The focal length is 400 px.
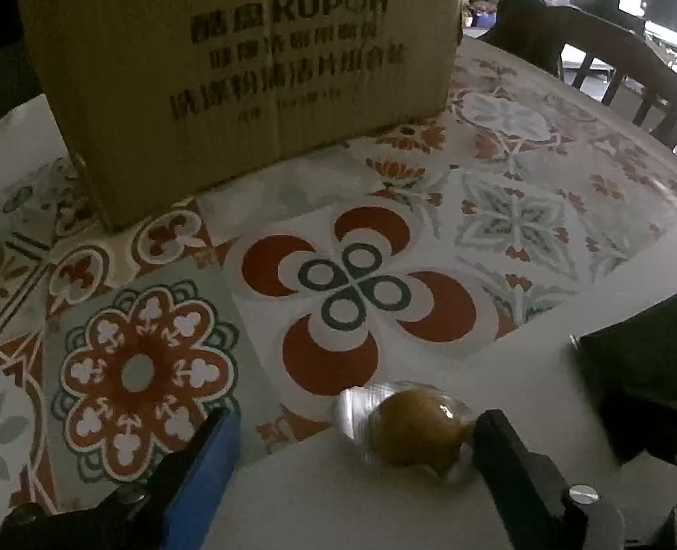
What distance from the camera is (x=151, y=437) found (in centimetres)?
11.5

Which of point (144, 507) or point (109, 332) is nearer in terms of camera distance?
point (144, 507)

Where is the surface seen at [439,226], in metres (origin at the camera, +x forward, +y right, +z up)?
(0.180, 0.046, 0.023)

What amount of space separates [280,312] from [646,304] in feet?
0.541

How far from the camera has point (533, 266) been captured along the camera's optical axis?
162 mm

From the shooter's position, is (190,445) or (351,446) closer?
(190,445)

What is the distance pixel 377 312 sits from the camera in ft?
0.484

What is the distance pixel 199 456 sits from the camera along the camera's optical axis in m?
0.084

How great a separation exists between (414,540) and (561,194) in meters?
0.193

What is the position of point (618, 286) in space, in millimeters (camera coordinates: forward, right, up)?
(154, 130, -2)

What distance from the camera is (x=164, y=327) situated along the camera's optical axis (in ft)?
0.479

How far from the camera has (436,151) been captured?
0.225 m

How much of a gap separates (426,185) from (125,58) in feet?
0.515

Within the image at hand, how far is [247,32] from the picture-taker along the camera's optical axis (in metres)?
0.153

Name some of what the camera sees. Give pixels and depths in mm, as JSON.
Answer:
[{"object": "closed cardboard box", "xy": [244, 45], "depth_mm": 157}]

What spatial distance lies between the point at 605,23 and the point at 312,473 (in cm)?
63.0

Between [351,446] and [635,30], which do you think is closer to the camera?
[351,446]

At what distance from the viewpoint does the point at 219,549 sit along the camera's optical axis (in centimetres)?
9.2
